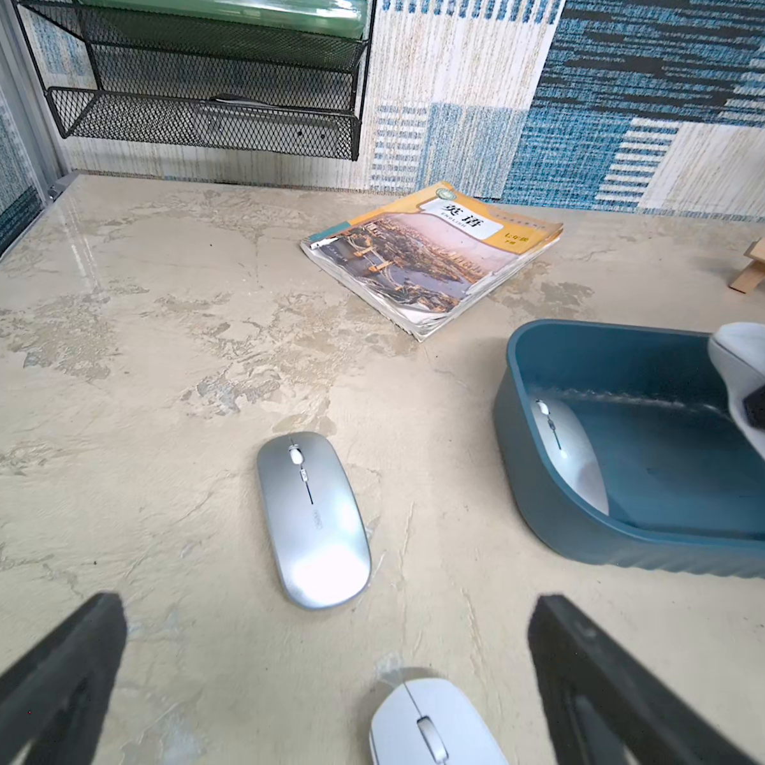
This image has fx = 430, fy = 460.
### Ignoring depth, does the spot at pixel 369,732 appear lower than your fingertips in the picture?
Yes.

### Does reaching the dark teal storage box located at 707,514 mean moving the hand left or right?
Right.

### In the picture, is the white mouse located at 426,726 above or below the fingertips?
Below.

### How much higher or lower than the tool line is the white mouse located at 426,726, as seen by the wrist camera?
Down: 0.136 m.

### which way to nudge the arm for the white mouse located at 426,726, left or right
Right.

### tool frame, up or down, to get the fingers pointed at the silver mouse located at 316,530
Down.

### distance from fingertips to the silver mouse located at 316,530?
Approximately 0.158 m.

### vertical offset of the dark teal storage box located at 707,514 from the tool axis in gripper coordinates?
Down: 0.127 m.

